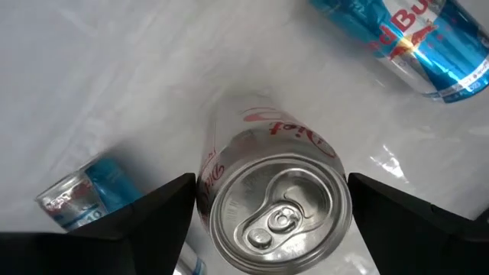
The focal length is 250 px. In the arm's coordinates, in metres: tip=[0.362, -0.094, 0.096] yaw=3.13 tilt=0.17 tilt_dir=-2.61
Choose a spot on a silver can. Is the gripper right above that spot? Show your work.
Silver can: pixel (273, 201)
Going straight down, the gripper lands at: (269, 183)
Offset right in the image ~ -0.004 m
Offset up in the image ~ 0.004 m
Image right, in the arm's axes = (cos(yaw), sin(yaw)) = (cos(3.13), sin(3.13)) = (-1.000, 0.012)
Image up, in the arm's axes = (-sin(yaw), cos(yaw)) = (-0.012, -1.000)
Move = offset right * image right + offset up * image up = -0.004 * (-1.000, 0.012) + 0.004 * (-0.012, -1.000) = (0.004, -0.004) m
New position = tip + move = (0.362, -0.094) + (0.004, -0.004) = (0.366, -0.098) m
Length of the move = sqrt(0.004**2 + (-0.004)**2) = 0.006 m
Lined up (within 0.02 m)? 0.006 < 0.02, so yes
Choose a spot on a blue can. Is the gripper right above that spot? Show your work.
Blue can: pixel (95, 190)
Going straight down, the gripper lands at: (269, 183)
Offset right in the image ~ -0.101 m
Offset up in the image ~ -0.024 m
Image right, in the arm's axes = (cos(yaw), sin(yaw)) = (cos(3.13), sin(3.13)) = (-1.000, 0.012)
Image up, in the arm's axes = (-sin(yaw), cos(yaw)) = (-0.012, -1.000)
Move = offset right * image right + offset up * image up = -0.101 * (-1.000, 0.012) + (-0.024) * (-0.012, -1.000) = (0.101, 0.023) m
New position = tip + move = (0.362, -0.094) + (0.101, 0.023) = (0.463, -0.071) m
Length of the move = sqrt(0.101**2 + 0.023**2) = 0.104 m
Lined up (within 0.02 m)? 0.104 >= 0.02, so no
